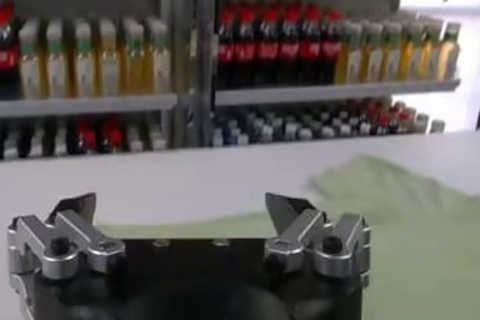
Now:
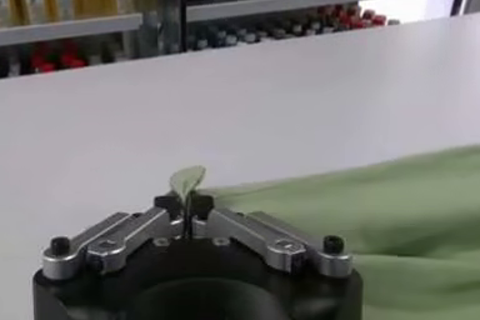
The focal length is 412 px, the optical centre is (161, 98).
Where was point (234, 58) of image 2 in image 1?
[237, 156]
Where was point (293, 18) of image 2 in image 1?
[321, 105]
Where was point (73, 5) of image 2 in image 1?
[117, 84]
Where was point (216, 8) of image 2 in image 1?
[245, 95]
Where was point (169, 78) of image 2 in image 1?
[179, 170]
